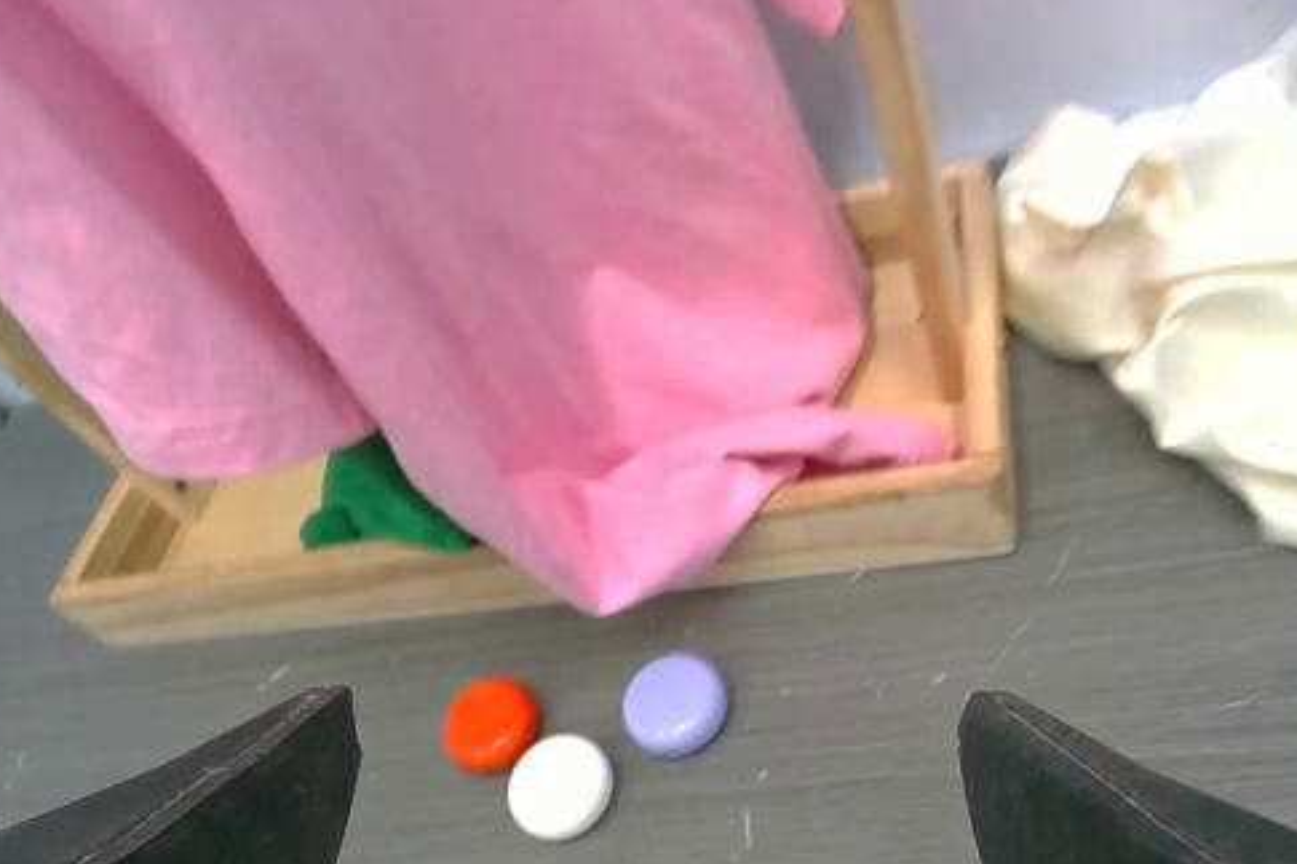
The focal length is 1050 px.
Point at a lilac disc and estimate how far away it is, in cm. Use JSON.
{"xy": [675, 696], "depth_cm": 47.3}
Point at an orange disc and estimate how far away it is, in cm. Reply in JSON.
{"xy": [490, 723], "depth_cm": 50.3}
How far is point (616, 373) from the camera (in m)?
0.506
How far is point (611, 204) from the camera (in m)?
0.479
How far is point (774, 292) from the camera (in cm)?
52.9
